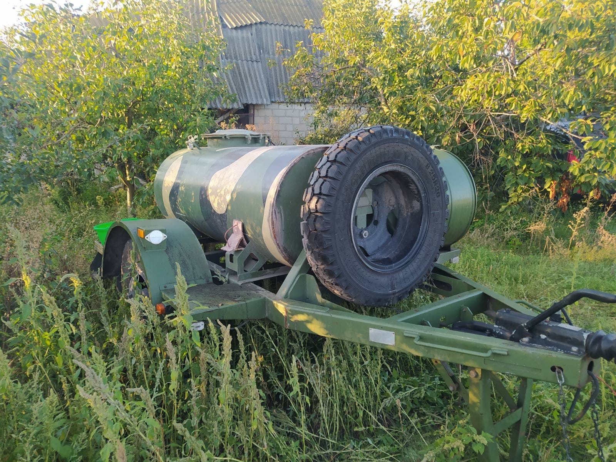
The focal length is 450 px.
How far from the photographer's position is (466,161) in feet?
24.8

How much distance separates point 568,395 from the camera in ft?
10.3

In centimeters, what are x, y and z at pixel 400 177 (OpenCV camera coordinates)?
(64, -37, 307)

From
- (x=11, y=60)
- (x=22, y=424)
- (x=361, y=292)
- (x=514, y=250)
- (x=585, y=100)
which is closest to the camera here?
(x=22, y=424)

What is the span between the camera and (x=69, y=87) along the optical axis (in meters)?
6.12

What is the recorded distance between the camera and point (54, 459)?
210 centimetres

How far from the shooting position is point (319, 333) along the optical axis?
2.61 metres

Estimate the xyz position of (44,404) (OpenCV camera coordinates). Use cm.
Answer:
(-121, 79, 204)

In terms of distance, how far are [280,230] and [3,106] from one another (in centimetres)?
296

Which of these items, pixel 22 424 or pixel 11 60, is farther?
pixel 11 60

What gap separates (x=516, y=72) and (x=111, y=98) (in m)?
5.51

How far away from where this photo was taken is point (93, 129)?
618 cm

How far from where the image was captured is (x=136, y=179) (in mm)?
7492

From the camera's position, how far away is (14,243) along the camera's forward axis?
457 cm

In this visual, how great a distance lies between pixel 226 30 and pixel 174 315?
12179 mm

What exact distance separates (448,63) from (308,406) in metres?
5.23

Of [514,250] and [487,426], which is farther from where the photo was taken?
[514,250]

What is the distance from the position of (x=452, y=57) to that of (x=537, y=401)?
442 cm

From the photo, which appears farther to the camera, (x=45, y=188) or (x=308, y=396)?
(x=45, y=188)

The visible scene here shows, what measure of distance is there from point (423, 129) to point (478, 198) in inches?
63.3

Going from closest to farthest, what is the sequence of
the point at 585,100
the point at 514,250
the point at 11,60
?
the point at 11,60 < the point at 585,100 < the point at 514,250

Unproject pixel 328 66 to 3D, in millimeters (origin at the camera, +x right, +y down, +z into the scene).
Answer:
(389, -3177, 8609)

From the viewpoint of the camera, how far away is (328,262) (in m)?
2.67
